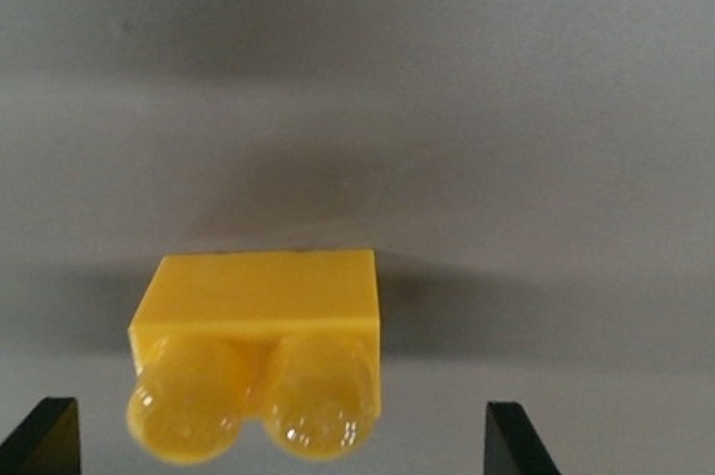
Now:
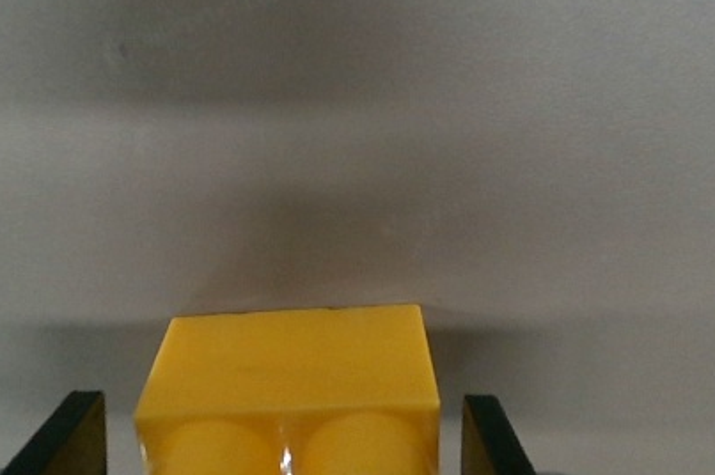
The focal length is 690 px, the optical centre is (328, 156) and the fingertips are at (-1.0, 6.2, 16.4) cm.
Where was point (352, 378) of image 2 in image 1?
[311, 305]
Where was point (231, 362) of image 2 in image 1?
[211, 290]
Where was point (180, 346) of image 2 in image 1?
[169, 277]
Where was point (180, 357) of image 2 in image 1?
[168, 285]
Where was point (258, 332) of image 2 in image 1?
[234, 268]
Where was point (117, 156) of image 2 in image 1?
[119, 117]
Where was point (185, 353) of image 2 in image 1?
[173, 283]
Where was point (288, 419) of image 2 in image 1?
[255, 335]
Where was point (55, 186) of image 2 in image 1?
[65, 141]
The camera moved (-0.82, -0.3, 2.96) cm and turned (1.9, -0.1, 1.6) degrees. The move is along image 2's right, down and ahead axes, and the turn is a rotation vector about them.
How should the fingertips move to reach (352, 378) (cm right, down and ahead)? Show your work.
In image 1: (311, 305)
Lens distortion: small
Corrected for the turn = (311, 305) rotated by (-1.9, 0.1, -1.6) degrees = (317, 330)
Parallax in y = 330 - 378 = -48 px
Pixels from centre = 330 - 156 = 174 px
Depth = (focal length * move down - pixels from centre * move ahead) / parallax = (690 * (-0.3) - 174 * 2.96) / (-48) = (-207 - 515.04) / (-48) = -722.04 / (-48) = 15.0 cm
Right of the camera = (x - centre x) * depth / focal length = (352 - 328) * 15.0 / 690 = 0.5 cm
Down from the camera = (y - centre y) * depth / focal length = (378 - 156) * 15.0 / 690 = 4.8 cm
Offset = (right, down, depth) - fingertips = (0.5, 4.8, 15.0) - (-1.0, 6.2, 16.4) = (1.5, -1.4, -1.4) cm
Between the fingers? maybe
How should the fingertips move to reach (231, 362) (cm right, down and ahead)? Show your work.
In image 1: (211, 290)
Lens distortion: small
Corrected for the turn = (211, 290) rotated by (-1.9, 0.1, -1.6) degrees = (216, 317)
Parallax in y = 317 - 362 = -45 px
Pixels from centre = 317 - 156 = 161 px
Depth = (focal length * move down - pixels from centre * move ahead) / parallax = (690 * (-0.3) - 161 * 2.96) / (-45) = (-207 - 476.56) / (-45) = -683.56 / (-45) = 15.2 cm
Right of the camera = (x - centre x) * depth / focal length = (231 - 328) * 15.2 / 690 = -2.1 cm
Down from the camera = (y - centre y) * depth / focal length = (362 - 156) * 15.2 / 690 = 4.5 cm
Offset = (right, down, depth) - fingertips = (-2.1, 4.5, 15.2) - (-1.0, 6.2, 16.4) = (-1.1, -1.7, -1.2) cm
Between the fingers? maybe
